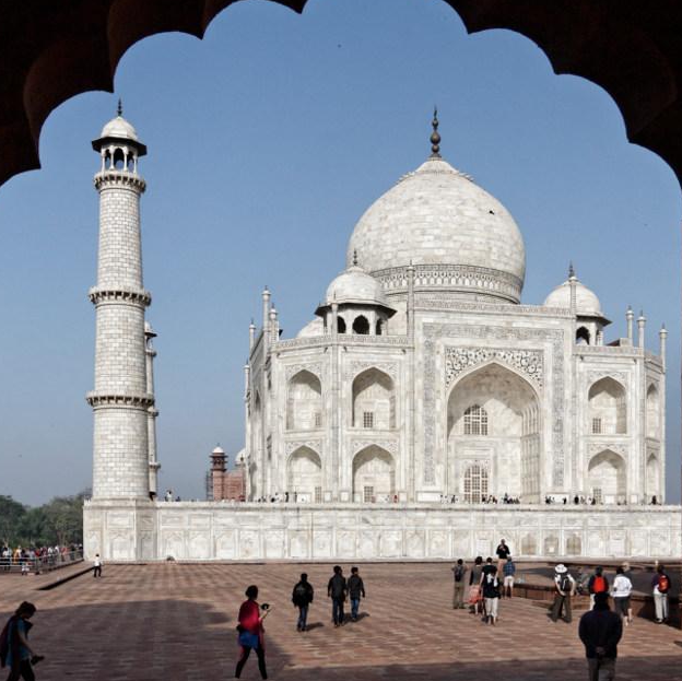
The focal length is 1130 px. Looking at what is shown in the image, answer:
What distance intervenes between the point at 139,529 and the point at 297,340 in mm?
10794

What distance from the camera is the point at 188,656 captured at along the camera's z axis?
44.2ft

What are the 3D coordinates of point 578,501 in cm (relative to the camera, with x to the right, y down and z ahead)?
(892, 602, 4233)

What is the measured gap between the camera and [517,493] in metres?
45.2

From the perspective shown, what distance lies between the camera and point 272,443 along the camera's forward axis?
44648 millimetres

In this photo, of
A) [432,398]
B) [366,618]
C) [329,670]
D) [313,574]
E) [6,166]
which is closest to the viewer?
[6,166]

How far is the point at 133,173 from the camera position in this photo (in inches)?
1470

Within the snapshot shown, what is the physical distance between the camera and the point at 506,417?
46052mm

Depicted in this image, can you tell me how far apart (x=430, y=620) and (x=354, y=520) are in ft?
66.9

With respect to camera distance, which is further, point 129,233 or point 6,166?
point 129,233

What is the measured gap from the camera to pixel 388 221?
51324 mm

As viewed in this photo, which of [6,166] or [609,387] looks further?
[609,387]

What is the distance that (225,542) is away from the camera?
3730cm

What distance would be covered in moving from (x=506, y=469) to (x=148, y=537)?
51.8ft

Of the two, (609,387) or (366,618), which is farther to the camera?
(609,387)

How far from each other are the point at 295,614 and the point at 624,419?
1165 inches

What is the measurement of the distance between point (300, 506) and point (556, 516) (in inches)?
360

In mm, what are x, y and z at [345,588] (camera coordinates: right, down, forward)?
(76, 3768, 17213)

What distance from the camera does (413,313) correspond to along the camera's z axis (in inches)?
1718

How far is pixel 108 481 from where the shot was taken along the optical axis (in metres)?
36.6

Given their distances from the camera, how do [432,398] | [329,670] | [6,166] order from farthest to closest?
[432,398] → [329,670] → [6,166]

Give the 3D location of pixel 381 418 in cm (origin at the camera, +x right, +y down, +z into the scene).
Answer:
(160, 303, 4417)

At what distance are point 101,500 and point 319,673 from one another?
25.7 m
